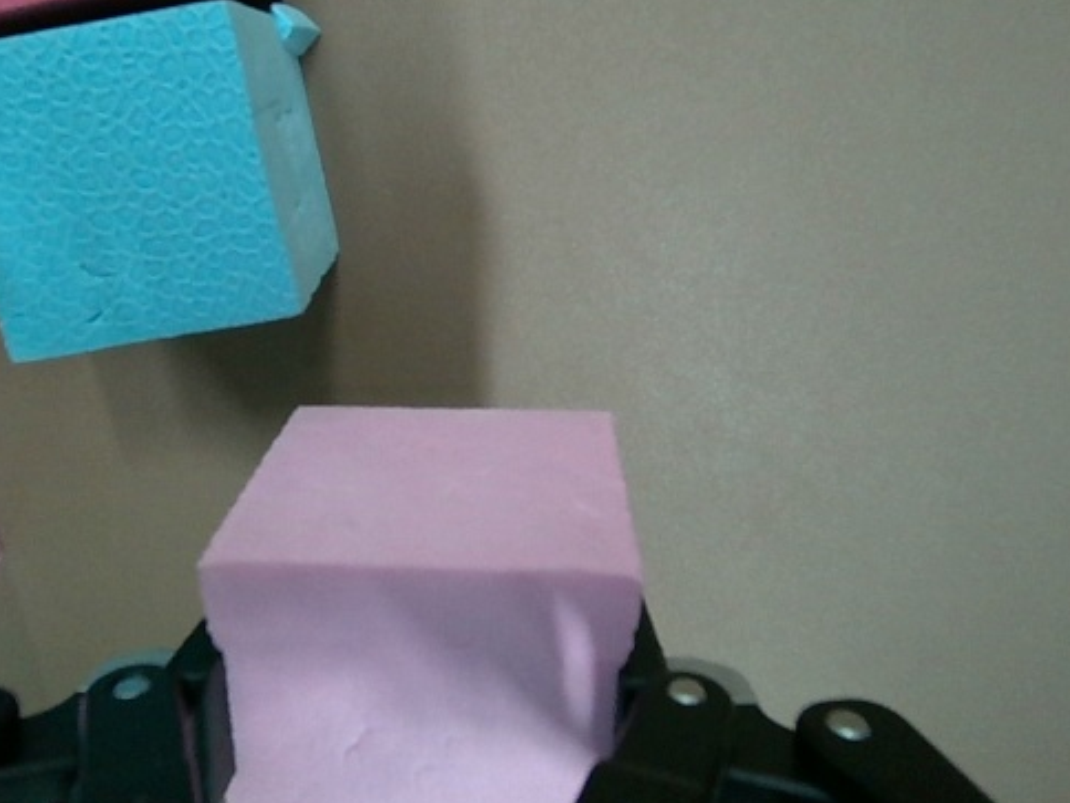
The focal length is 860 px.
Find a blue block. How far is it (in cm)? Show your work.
Position in the image: (133, 164)
Edge pixels: (99, 23), (156, 336)
Size in pixels = √((156 − 99)² + (336 − 23)²) = 318 px
Physical size ≈ 5.7 cm
Depth = focal length × physical size ÷ size in pixels = 860 × 5.7 ÷ 318 = 15.4 cm
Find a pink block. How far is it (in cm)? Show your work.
Position in the image: (423, 574)
Edge pixels: (208, 620), (635, 620)
Size in pixels = 635 − 208 = 427 px
Physical size ≈ 6.0 cm
Depth = focal length × physical size ÷ size in pixels = 860 × 6.0 ÷ 427 = 12.1 cm
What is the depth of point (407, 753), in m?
0.127
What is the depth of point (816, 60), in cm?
21.3
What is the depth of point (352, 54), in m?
0.209
